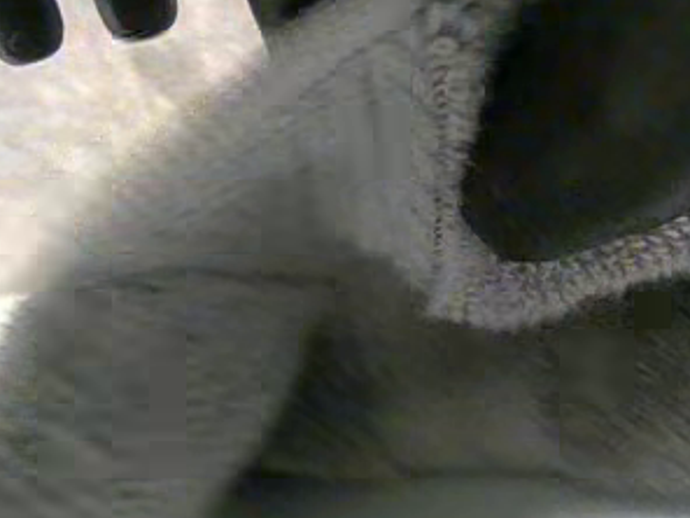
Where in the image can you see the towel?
(597, 339)

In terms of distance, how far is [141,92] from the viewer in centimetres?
61.9

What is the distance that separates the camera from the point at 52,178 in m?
0.60

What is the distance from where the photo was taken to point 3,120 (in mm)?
591

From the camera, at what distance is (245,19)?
63.9cm
